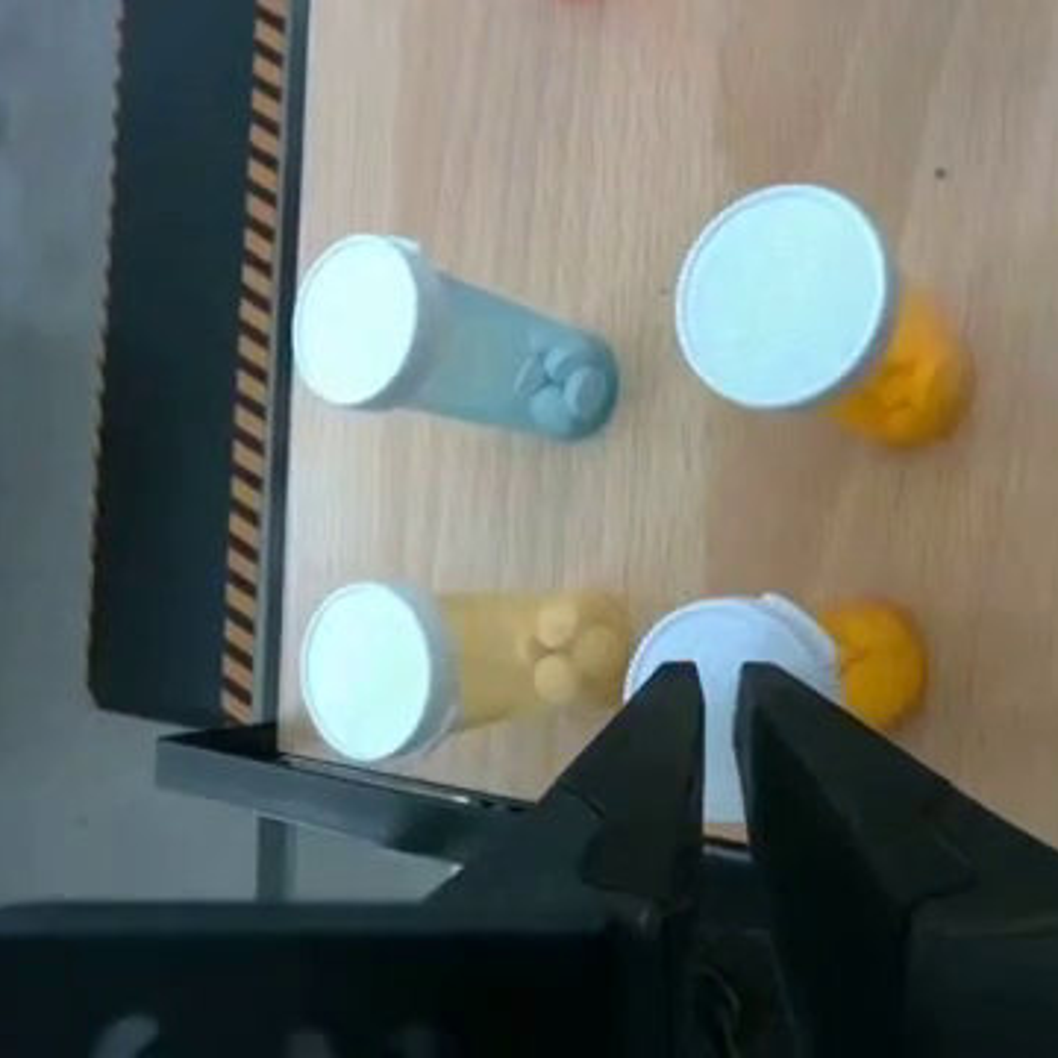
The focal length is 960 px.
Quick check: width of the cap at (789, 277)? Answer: The cap at (789, 277): about 2.6 cm.
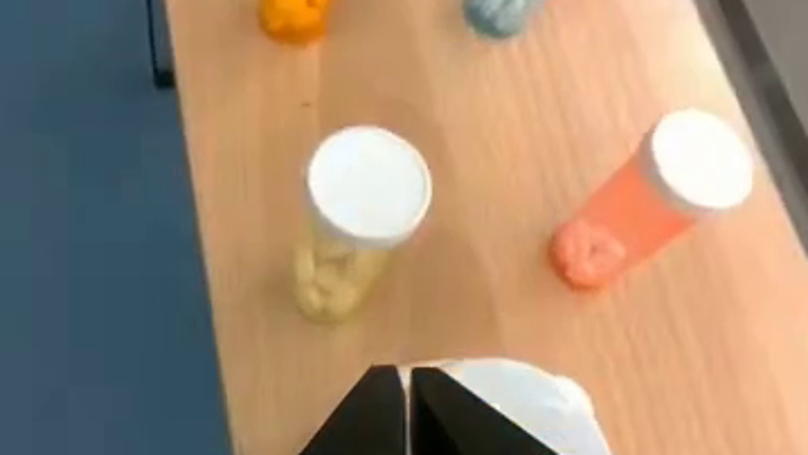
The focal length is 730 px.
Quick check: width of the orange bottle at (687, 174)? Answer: The orange bottle at (687, 174): about 2.2 cm.
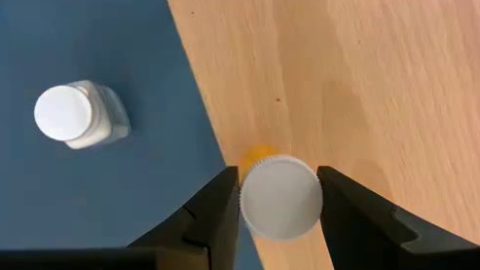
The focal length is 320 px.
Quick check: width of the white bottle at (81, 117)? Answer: The white bottle at (81, 117): about 5.0 cm.
